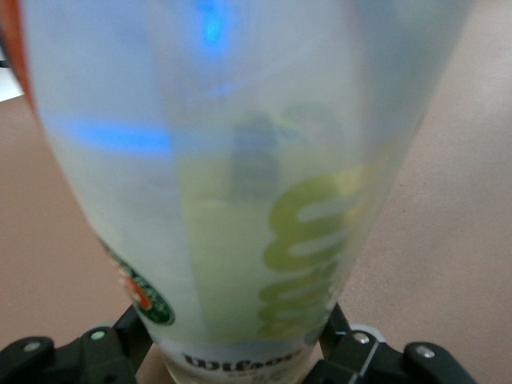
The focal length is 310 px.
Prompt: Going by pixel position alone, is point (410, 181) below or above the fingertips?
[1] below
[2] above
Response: 2

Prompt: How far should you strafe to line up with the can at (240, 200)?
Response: Right: 0.7 cm.

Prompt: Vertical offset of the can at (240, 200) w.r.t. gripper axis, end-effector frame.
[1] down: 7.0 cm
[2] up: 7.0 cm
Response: 2

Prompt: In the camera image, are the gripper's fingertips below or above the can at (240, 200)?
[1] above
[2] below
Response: 2

